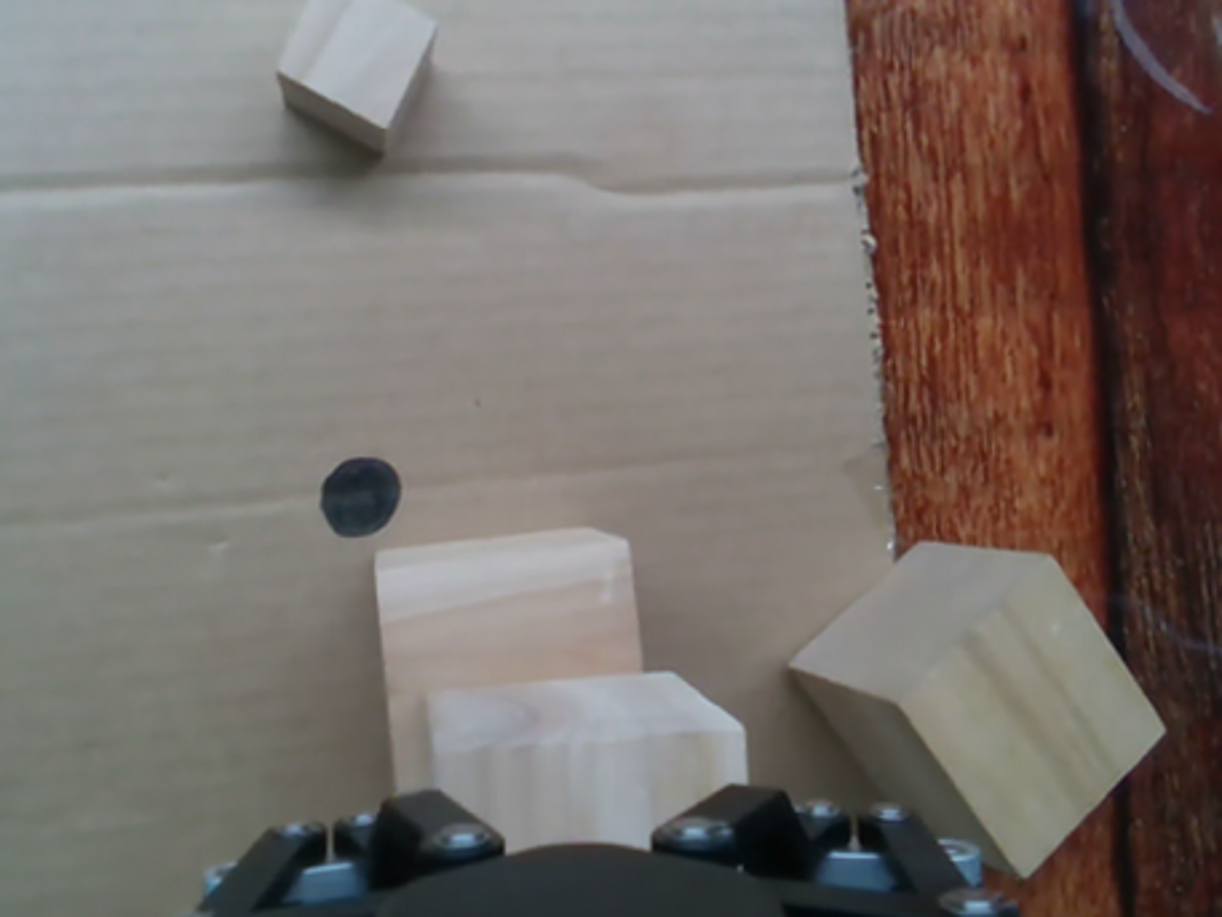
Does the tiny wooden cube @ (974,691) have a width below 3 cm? No
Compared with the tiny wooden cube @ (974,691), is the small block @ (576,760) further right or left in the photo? left
